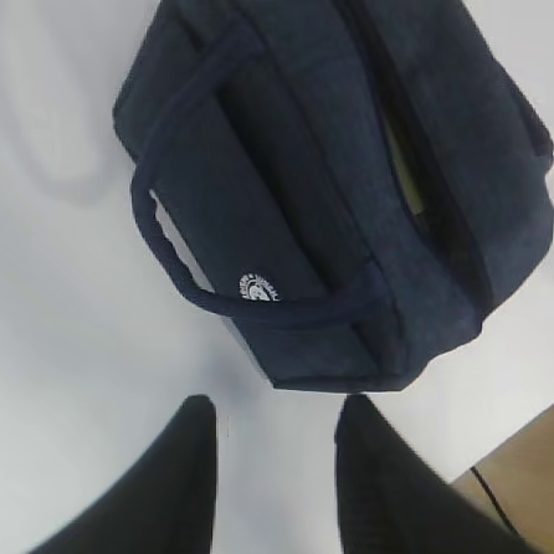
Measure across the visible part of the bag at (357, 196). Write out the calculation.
Actual size ≈ 20.8 cm
Edges: (132, 196), (547, 196)
Size in pixels = 547 − 132 = 415 px
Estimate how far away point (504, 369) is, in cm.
51.2
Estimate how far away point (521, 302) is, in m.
0.523
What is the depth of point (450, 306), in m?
0.288
